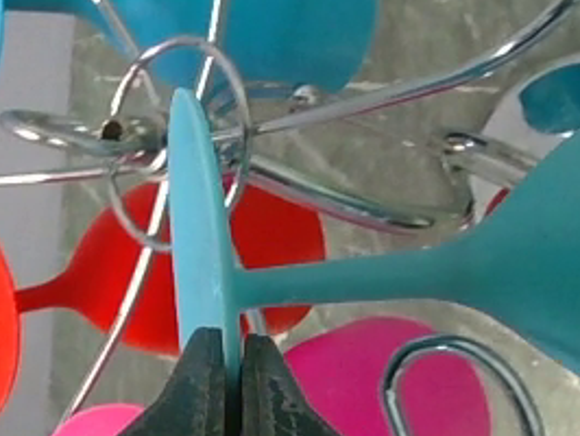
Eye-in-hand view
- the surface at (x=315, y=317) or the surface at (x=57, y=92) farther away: the surface at (x=57, y=92)
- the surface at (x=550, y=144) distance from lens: 469 mm
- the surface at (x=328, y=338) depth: 329 mm
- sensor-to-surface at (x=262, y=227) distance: 361 mm
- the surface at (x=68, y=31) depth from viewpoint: 764 mm
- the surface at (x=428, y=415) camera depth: 311 mm
